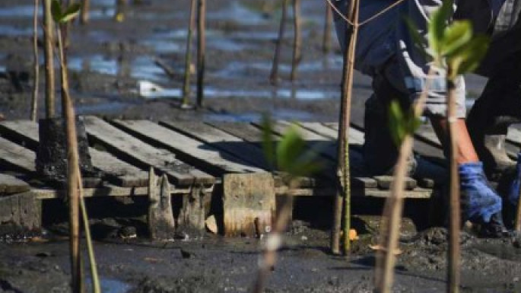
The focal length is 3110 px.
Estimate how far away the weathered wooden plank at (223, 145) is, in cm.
1090.6
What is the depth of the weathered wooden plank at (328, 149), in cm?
1092.2
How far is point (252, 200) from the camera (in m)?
9.750
